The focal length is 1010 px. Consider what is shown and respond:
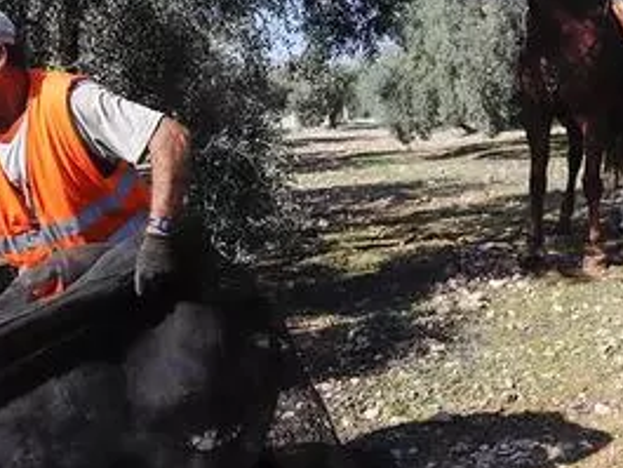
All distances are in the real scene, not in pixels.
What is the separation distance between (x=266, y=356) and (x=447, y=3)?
36454mm

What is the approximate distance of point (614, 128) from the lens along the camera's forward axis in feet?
36.1

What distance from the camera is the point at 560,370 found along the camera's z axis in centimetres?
732

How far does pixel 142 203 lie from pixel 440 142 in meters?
46.7

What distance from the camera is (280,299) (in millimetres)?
10895

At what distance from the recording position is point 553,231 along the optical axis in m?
13.1

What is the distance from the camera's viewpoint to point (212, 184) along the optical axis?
10.7m

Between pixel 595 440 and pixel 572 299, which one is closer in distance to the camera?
pixel 595 440

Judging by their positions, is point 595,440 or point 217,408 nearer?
point 217,408

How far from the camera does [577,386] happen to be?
6959mm

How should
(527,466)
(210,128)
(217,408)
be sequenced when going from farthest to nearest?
(210,128) > (527,466) > (217,408)

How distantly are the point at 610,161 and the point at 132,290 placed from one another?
31.7 ft

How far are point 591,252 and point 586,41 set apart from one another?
2069mm

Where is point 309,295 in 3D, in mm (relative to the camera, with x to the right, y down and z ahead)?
(-39, 651, 11066)

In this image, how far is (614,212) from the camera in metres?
14.0

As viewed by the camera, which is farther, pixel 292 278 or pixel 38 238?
pixel 292 278

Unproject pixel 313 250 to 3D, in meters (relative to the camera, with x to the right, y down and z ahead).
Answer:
(0.02, 0.22, 14.34)

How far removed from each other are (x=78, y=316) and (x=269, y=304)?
995 mm

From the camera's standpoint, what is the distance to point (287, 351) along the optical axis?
4649 millimetres

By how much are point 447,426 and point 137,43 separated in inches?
259

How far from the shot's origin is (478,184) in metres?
23.2

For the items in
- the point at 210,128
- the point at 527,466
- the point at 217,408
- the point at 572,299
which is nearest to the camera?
the point at 217,408

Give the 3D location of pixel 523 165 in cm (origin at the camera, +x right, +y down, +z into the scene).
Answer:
(580, -192, 2846)
